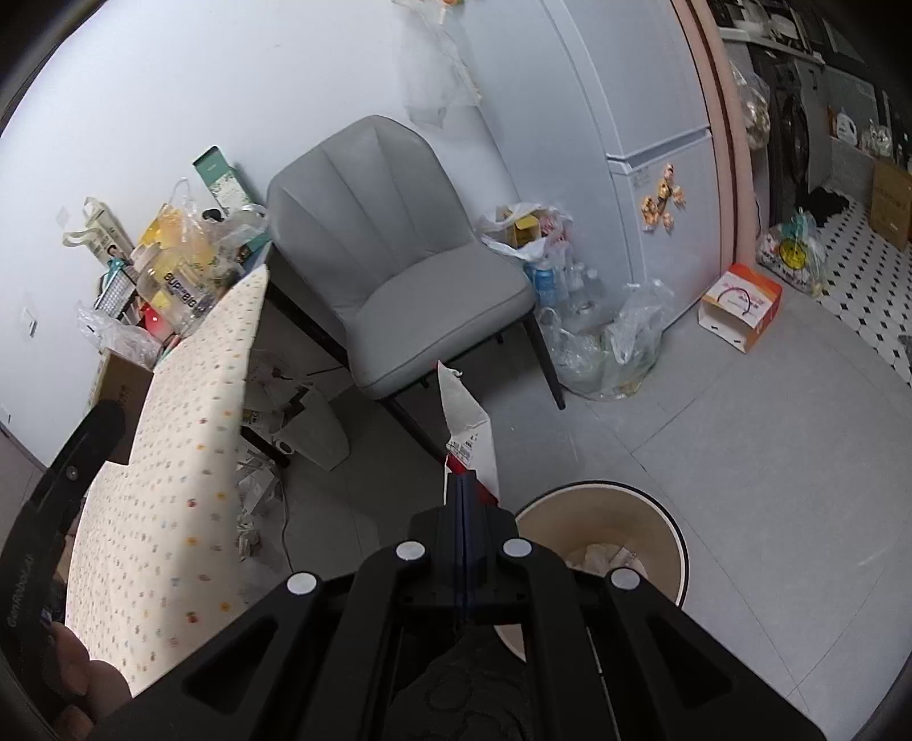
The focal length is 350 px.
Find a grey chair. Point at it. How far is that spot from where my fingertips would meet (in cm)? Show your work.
Where the fingertips would meet: pixel (458, 487), depth ≈ 12.9 cm
Grey chair: pixel (411, 274), depth ≈ 91.4 cm
Ahead = object depth - fingertip depth = 91.4 - 12.9 = 78.5 cm
Right of the fingertips ≈ -12.3 cm
Down from the fingertips ≈ -35.4 cm
Straight-line distance = sqrt(ahead^2 + right^2 + down^2) = sqrt(78.5^2 + (-12.3)^2 + (-35.4)^2) = 87.0 cm
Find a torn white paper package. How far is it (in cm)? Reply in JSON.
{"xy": [468, 434], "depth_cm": 14.1}
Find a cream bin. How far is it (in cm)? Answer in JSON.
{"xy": [673, 530], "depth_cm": 31.7}
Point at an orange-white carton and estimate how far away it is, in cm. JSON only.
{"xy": [741, 305], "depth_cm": 75.7}
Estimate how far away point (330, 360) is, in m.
1.268
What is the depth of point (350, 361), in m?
0.780
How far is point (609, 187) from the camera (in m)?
0.672
